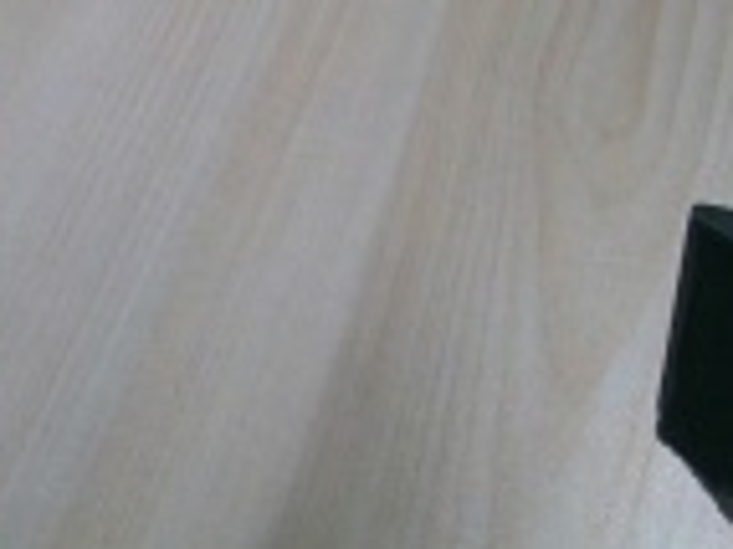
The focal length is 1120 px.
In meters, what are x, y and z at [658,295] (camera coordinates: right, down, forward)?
(0.048, 0.003, 0.196)

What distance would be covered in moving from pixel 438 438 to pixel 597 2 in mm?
99

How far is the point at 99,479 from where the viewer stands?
0.168 metres

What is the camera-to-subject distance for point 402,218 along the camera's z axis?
7.76 inches

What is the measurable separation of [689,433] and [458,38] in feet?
0.420

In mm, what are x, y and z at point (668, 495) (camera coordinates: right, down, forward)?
(44, 33, 179)

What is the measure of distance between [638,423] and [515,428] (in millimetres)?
19

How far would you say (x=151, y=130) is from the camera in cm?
20.0

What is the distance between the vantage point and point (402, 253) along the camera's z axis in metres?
0.194

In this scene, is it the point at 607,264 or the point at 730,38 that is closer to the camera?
the point at 607,264

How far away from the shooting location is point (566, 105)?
0.213m

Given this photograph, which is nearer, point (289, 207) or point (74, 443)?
point (74, 443)

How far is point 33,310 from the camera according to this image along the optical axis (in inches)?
7.10

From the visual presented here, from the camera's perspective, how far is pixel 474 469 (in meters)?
0.177

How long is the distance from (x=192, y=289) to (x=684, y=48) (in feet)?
0.353

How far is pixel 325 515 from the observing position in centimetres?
17.0

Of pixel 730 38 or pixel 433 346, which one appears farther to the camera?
pixel 730 38

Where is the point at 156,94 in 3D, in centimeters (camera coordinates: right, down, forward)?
(-4.0, -3.4, 20.4)

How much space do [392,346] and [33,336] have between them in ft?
0.193

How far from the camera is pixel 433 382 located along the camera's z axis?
0.600 ft

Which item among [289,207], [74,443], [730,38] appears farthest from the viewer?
[730,38]

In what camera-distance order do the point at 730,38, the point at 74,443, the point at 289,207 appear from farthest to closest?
the point at 730,38 → the point at 289,207 → the point at 74,443

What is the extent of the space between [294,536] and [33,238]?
6.7cm
